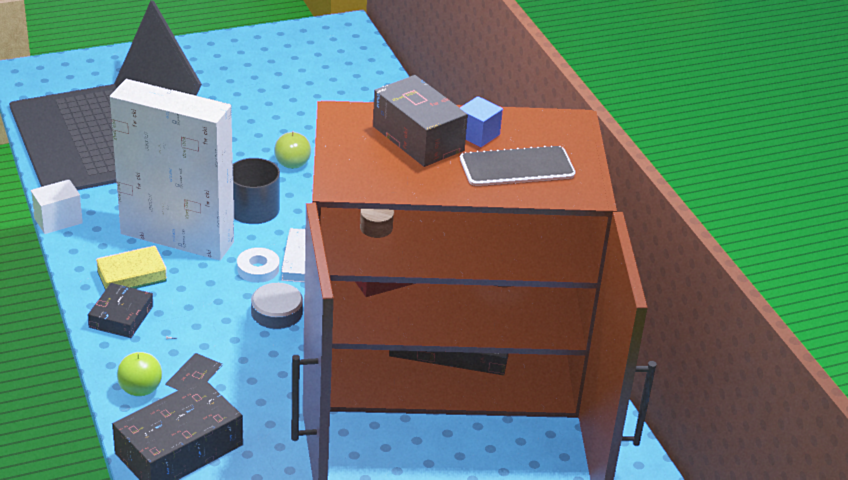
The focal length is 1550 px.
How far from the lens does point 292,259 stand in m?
2.624

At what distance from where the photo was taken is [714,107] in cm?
452.3

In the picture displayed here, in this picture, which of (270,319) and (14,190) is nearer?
(270,319)

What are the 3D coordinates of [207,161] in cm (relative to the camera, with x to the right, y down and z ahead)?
(-35.3, -12.8, 252.1)

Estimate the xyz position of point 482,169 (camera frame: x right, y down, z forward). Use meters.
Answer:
(0.083, -0.100, 2.190)

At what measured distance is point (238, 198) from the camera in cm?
269.9

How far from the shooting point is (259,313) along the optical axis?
8.191 ft

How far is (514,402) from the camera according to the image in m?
2.395

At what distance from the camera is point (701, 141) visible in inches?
172.34

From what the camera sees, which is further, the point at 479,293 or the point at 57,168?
the point at 57,168

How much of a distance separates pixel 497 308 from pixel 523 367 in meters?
0.141

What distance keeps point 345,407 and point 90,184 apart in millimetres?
724

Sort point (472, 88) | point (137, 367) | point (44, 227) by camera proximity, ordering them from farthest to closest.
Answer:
point (472, 88) → point (44, 227) → point (137, 367)

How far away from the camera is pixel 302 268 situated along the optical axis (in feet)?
8.554

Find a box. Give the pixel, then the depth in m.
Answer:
(178, 433), 2.225 m

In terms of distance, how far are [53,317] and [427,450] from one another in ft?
5.191

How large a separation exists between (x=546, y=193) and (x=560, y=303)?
0.276 meters

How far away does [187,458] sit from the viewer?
2.229m
